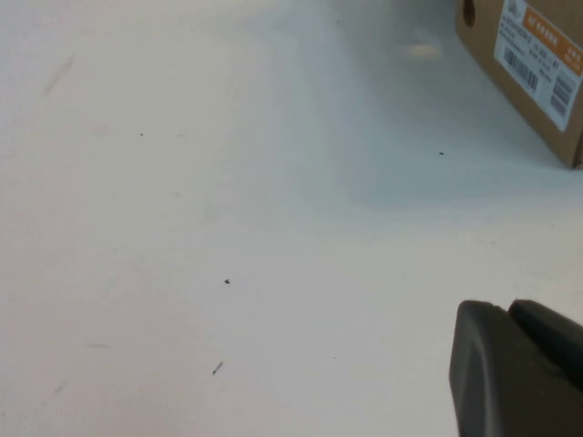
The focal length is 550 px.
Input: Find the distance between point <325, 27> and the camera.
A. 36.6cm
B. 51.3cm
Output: B.
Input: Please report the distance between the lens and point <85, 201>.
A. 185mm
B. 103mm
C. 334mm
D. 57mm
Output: C.
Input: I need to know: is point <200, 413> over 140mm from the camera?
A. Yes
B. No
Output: A.
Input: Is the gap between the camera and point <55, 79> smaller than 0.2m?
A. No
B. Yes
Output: A.
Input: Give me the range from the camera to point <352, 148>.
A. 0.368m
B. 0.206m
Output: A.
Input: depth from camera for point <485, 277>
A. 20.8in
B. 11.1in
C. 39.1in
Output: B.
